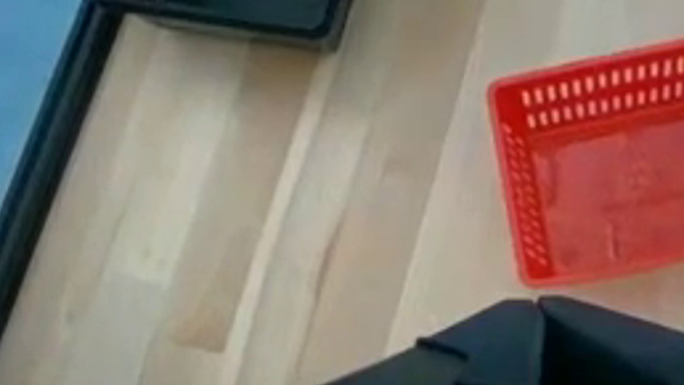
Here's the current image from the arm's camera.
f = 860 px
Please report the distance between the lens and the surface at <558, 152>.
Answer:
The surface at <558, 152> has a depth from the camera of 49.3 cm.
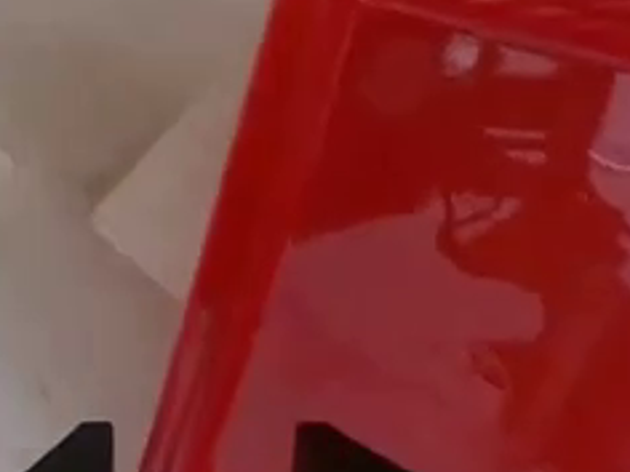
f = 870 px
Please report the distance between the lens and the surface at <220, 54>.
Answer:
The surface at <220, 54> has a depth from the camera of 14.0 cm.
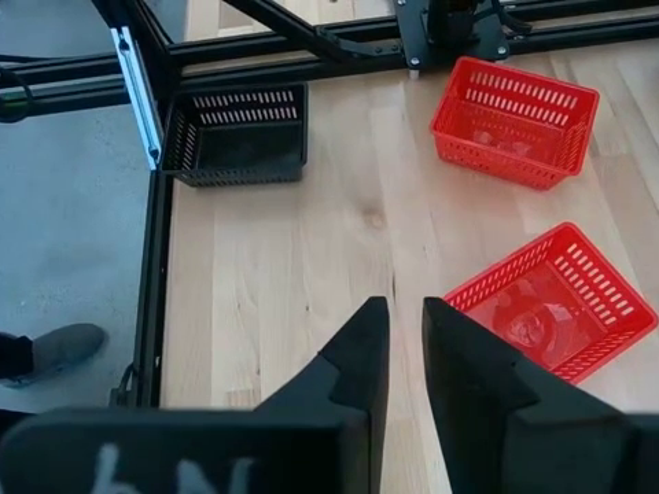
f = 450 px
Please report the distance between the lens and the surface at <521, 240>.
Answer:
The surface at <521, 240> has a depth from the camera of 45.4 cm.
